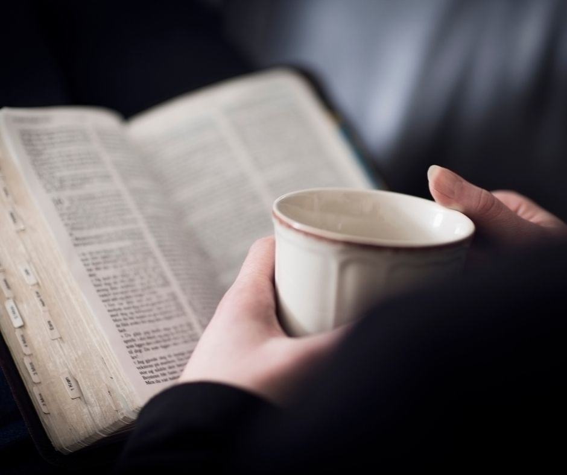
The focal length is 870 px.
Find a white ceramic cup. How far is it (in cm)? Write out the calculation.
Position in the image: (357, 251)
Edges: (275, 273), (471, 222)
Span in pixels = sqrt((471 - 275)^2 + (273 - 222)^2) = 203 px
Real span: about 8.8 cm
Distance = focal length * real span / span in pixels = 870 * 8.8 / 203 = 37.7 cm
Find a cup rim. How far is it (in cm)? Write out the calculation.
Position in the image: (366, 239)
Edges: (272, 214), (473, 234)
Span in pixels = sqrt((473 - 272)^2 + (234 - 214)^2) = 202 px
Real span: about 8.4 cm
Distance = focal length * real span / span in pixels = 870 * 8.4 / 202 = 36.2 cm
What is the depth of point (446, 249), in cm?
36.5
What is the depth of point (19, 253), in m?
0.52
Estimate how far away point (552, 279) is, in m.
0.33
